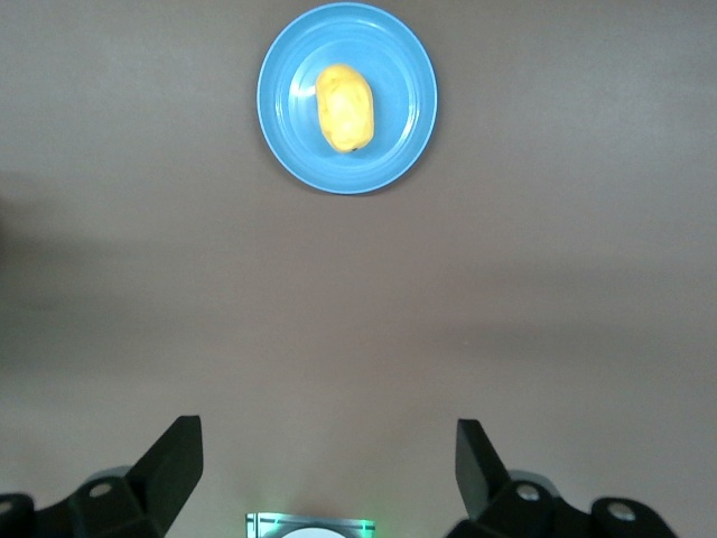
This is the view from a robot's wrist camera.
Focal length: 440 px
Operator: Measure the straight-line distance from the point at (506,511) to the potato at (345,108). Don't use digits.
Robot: four hundred twenty-one millimetres
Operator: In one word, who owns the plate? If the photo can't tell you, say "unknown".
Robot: Unknown
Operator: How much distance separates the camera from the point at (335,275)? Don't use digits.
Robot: five hundred forty-seven millimetres
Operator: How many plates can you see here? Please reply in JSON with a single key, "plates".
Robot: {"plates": 1}
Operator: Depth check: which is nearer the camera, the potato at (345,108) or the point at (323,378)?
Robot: the potato at (345,108)
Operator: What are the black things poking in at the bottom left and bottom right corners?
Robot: The gripper's fingers
